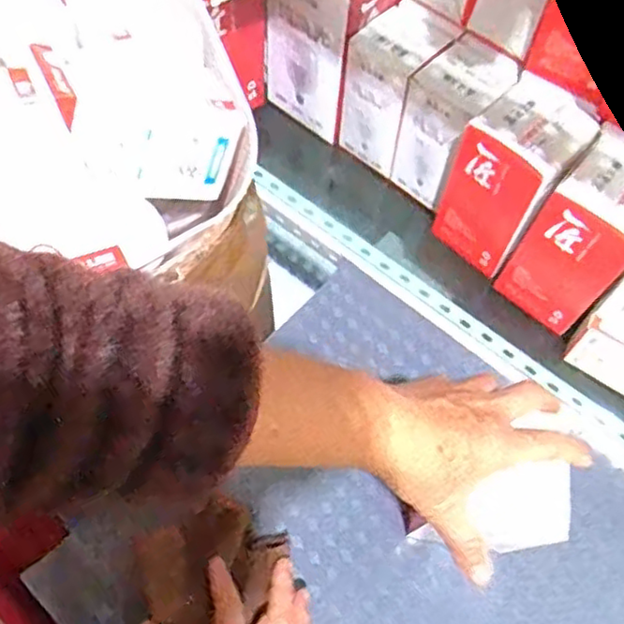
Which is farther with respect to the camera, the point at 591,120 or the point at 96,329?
the point at 591,120

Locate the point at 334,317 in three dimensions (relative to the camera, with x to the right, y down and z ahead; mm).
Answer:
(21, 5, 646)

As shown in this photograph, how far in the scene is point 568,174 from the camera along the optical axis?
1.737 feet

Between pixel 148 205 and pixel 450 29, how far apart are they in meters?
0.349

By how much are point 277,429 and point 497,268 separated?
38.1 cm

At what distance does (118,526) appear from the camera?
1.805 ft

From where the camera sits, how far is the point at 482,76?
59.7 cm

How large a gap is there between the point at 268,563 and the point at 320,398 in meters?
0.230

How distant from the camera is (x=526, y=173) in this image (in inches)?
21.38

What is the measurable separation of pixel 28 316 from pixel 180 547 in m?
0.284

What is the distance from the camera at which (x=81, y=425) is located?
0.848ft

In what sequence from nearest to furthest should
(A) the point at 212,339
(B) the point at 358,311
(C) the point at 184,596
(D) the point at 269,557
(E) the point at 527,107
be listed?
(A) the point at 212,339, (C) the point at 184,596, (D) the point at 269,557, (E) the point at 527,107, (B) the point at 358,311

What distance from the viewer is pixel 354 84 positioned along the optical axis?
64.8cm

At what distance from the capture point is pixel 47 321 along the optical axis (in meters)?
0.252

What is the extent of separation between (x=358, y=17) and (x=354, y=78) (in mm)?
56

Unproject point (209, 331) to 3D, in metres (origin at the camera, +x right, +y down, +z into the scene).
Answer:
(-0.045, 0.008, 0.290)

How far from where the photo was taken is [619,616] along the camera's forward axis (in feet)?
1.784

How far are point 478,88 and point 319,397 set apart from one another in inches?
15.06

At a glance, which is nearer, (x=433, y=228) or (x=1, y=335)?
(x=1, y=335)

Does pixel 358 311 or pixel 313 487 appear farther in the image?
pixel 358 311

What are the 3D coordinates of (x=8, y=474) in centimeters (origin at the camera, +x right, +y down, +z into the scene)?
(-11.4, 6.1, 25.0)

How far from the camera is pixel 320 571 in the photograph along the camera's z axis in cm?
54.0

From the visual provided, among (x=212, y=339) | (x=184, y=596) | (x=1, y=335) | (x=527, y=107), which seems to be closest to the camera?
(x=1, y=335)
